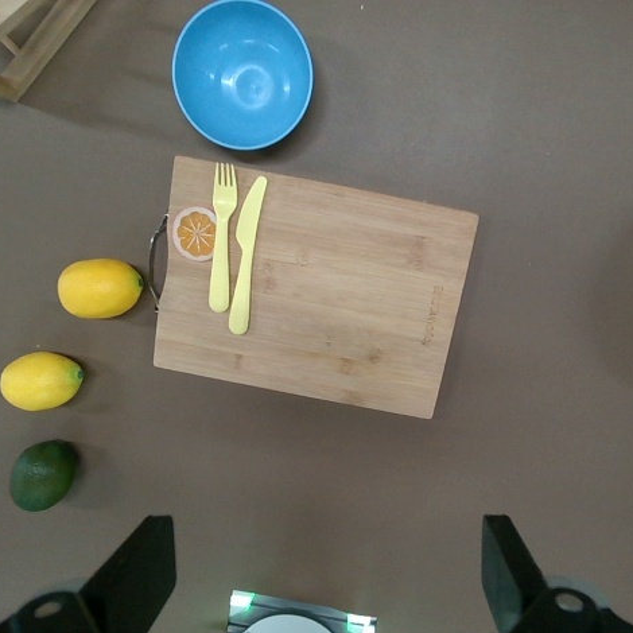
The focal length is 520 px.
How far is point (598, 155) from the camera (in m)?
0.552
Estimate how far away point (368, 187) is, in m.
0.564
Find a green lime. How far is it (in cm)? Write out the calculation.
Pixel: (45, 468)
Edge pixels: (31, 510), (54, 441)
Size in pixels = sqrt((54 - 31)^2 + (510 - 441)^2) = 73 px
Real size ≈ 8.0 cm
Depth = focal length * real size / size in pixels = 520 * 8.0 / 73 = 57.0 cm
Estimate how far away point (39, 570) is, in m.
0.678
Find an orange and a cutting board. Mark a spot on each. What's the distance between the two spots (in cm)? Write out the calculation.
Orange: pixel (194, 228), depth ≈ 56.1 cm
Cutting board: pixel (360, 270), depth ≈ 57.1 cm
Difference across the image ≈ 18.4 cm
Depth difference = 57.1 - 56.1 = 1.0 cm
Distance = sqrt(difference across the image^2 + depth difference^2) = sqrt(18.4^2 + 1.0^2) = 18.4 cm
